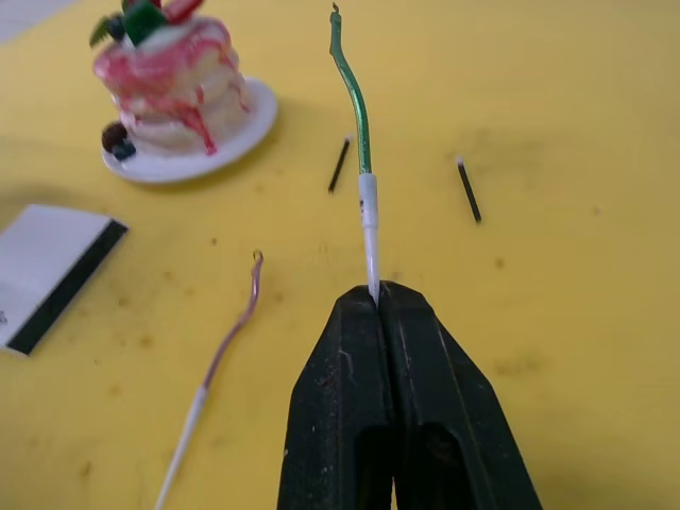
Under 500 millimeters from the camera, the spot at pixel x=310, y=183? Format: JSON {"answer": true}
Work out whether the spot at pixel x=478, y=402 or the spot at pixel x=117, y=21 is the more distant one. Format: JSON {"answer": "spot at pixel x=117, y=21"}
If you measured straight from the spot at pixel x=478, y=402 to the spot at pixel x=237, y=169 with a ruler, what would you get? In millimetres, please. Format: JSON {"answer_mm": 242}
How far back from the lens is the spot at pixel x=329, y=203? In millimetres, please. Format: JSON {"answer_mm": 243}
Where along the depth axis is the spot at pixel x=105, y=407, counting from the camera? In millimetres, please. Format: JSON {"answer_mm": 184}
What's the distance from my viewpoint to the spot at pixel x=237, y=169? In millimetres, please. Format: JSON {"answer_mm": 275}
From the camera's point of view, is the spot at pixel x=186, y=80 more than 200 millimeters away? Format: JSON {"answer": true}
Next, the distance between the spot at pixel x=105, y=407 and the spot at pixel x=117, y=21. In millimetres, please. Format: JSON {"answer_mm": 206}
